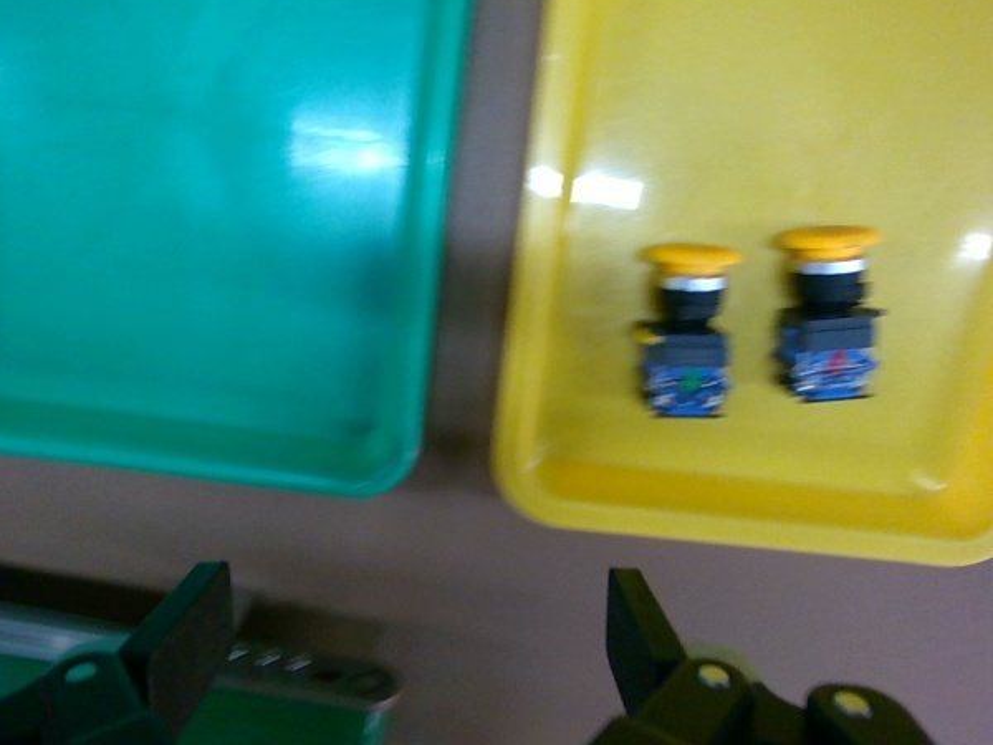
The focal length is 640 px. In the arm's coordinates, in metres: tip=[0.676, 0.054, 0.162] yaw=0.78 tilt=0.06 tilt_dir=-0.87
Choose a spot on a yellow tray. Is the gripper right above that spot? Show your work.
Yellow tray: pixel (733, 98)
Where the gripper would land: (444, 412)
Error right in the image ≈ 0.136 m
Error up in the image ≈ 0.149 m
Image right, in the arm's axes = (cos(yaw), sin(yaw)) = (cos(0.78), sin(0.78)) = (0.711, 0.703)
Image up, in the arm's axes = (-sin(yaw), cos(yaw)) = (-0.703, 0.711)
Move = error right · image right + error up · image up = 0.136 · (0.711, 0.703) + 0.149 · (-0.703, 0.711) = (-0.008, 0.202) m
Target = tip + move = (0.676, 0.054) + (-0.008, 0.202) = (0.668, 0.256) m
Length of the move = √((-0.008)² + 0.202²) = 0.202 m
Lined up (within 0.02 m)? 0.202 ≥ 0.02, so no
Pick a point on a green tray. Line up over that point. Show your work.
Green tray: pixel (192, 148)
Where the gripper would land: (444, 412)
Error right in the image ≈ -0.116 m
Error up in the image ≈ 0.130 m
Image right, in the arm's axes = (cos(yaw), sin(yaw)) = (cos(0.78), sin(0.78)) = (0.711, 0.703)
Image up, in the arm's axes = (-sin(yaw), cos(yaw)) = (-0.703, 0.711)
Move = error right · image right + error up · image up = -0.116 · (0.711, 0.703) + 0.130 · (-0.703, 0.711) = (-0.174, 0.011) m
Target = tip + move = (0.676, 0.054) + (-0.174, 0.011) = (0.502, 0.065) m
Length of the move = √((-0.174)² + 0.011²) = 0.174 m
Already lined up (within 0.02 m)? 0.174 ≥ 0.02, so no
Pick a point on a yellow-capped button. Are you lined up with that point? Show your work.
Yellow-capped button: pixel (697, 260)
Where the gripper would land: (444, 412)
Error right in the image ≈ 0.116 m
Error up in the image ≈ 0.076 m
Image right, in the arm's axes = (cos(yaw), sin(yaw)) = (cos(0.78), sin(0.78)) = (0.711, 0.703)
Image up, in the arm's axes = (-sin(yaw), cos(yaw)) = (-0.703, 0.711)
Move = error right · image right + error up · image up = 0.116 · (0.711, 0.703) + 0.076 · (-0.703, 0.711) = (0.029, 0.136) m
Target = tip + move = (0.676, 0.054) + (0.029, 0.136) = (0.705, 0.190) m
Length of the move = √(0.029² + 0.136²) = 0.139 m
Lined up (within 0.02 m)? 0.139 ≥ 0.02, so no
